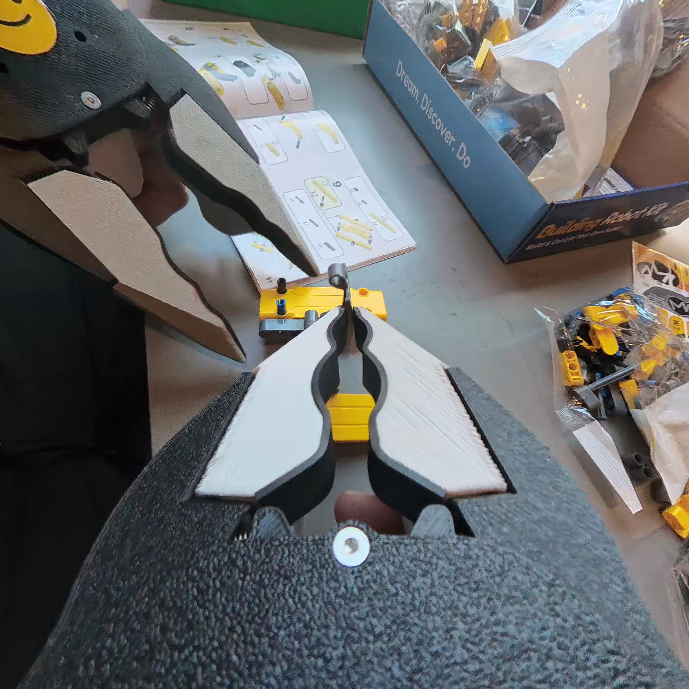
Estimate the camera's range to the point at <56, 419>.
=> approx. 261 mm
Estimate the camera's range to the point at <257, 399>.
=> approx. 87 mm
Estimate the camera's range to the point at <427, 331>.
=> approx. 213 mm
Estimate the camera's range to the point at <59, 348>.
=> approx. 280 mm
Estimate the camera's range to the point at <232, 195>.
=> approx. 161 mm
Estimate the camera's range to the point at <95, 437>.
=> approx. 283 mm
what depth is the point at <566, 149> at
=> approx. 210 mm
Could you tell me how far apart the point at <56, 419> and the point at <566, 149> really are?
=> approx. 427 mm
